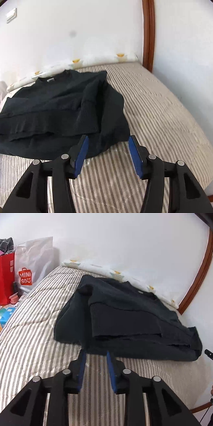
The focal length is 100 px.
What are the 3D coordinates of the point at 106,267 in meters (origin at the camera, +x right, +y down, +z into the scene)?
(0.005, -0.292, 0.511)

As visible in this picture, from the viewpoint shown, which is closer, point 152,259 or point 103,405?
point 103,405

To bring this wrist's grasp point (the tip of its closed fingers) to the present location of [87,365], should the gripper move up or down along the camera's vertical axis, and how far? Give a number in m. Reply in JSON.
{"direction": "down", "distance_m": 0.031}

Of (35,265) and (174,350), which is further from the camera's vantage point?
(35,265)

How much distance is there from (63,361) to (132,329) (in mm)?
127

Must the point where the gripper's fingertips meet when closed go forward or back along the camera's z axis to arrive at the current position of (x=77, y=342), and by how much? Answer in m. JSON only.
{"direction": "forward", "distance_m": 0.046}

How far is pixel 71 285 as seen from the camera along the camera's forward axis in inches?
12.47

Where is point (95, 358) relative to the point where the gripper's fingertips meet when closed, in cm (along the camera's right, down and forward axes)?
(-0.5, 2.3, 3.6)

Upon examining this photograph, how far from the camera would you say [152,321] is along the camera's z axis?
0.201 metres

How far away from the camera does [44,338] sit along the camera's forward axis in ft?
0.498

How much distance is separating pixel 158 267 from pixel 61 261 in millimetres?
584

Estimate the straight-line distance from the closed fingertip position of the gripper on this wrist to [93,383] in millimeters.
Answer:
53

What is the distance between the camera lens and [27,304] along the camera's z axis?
188mm

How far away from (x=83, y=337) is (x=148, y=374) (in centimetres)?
15.2

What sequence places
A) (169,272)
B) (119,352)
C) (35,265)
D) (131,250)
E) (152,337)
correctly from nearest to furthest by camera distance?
(119,352), (152,337), (35,265), (131,250), (169,272)

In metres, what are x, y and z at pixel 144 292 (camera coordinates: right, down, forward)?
(0.202, -0.147, 0.499)

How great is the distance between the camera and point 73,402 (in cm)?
9.7

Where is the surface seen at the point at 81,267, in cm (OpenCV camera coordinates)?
(-11.9, -26.3, 45.3)

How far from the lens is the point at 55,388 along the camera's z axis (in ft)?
0.162

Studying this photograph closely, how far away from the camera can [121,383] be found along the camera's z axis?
6.6cm

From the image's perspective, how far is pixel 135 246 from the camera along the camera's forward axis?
1.442 feet

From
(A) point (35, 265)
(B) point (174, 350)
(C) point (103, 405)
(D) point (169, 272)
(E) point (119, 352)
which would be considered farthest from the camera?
(D) point (169, 272)

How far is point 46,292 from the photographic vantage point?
246 mm

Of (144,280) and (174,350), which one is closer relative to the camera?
(174,350)

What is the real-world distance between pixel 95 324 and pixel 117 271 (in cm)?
47.9

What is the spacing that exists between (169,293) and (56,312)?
2.533ft

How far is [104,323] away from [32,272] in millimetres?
458
